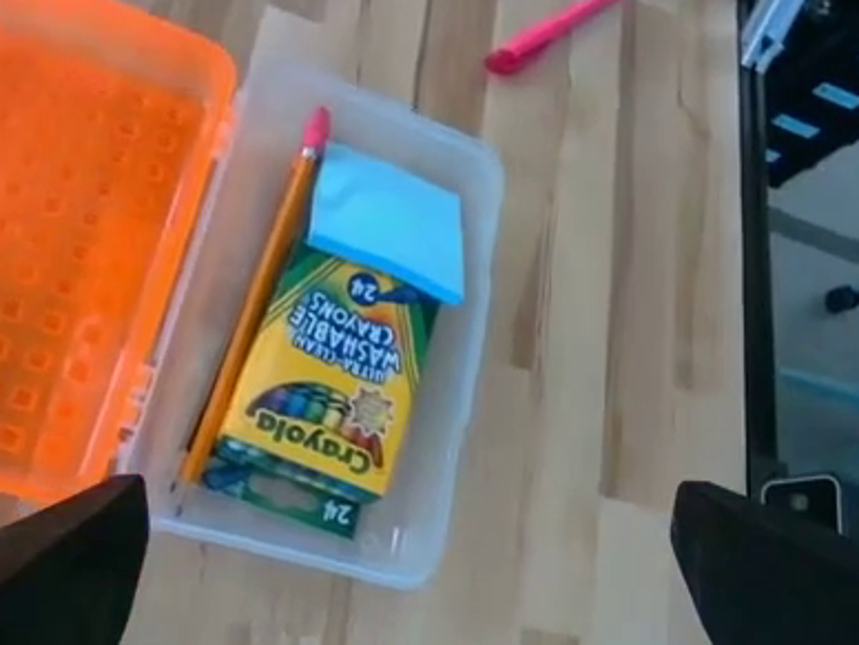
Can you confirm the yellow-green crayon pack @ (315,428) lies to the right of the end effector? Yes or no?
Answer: No.
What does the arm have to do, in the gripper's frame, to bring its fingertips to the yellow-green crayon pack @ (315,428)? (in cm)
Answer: 2.9 cm to the left; 6.0 cm down; 17.5 cm forward.
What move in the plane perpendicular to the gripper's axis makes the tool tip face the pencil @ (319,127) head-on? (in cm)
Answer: 3.1 cm to the left; 5.6 cm up.
